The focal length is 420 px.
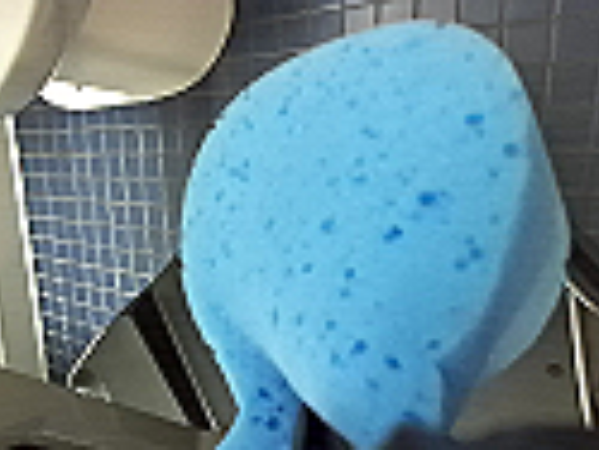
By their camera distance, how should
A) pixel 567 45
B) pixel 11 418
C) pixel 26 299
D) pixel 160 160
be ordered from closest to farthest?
pixel 11 418 → pixel 567 45 → pixel 160 160 → pixel 26 299

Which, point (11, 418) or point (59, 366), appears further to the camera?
point (59, 366)

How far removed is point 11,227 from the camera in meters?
1.04

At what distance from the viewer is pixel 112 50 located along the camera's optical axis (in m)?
0.58

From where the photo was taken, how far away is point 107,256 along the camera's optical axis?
0.94 meters

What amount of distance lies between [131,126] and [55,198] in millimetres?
322

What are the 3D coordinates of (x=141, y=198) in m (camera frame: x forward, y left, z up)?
(0.859, 0.331, 0.055)

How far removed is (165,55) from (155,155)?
23.4cm

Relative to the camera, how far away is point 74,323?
103.9cm

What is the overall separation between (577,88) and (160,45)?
1.834 ft

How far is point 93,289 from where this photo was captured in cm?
98.2

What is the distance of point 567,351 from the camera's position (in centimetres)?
30.0

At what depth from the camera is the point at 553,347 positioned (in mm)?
303

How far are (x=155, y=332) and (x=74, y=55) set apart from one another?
0.39m

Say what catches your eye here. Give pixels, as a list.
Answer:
- sponge (376, 227)

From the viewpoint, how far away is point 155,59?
63.6 cm

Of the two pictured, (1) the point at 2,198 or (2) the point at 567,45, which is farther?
(1) the point at 2,198

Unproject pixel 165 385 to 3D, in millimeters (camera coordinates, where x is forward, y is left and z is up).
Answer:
(513, 168, -201)
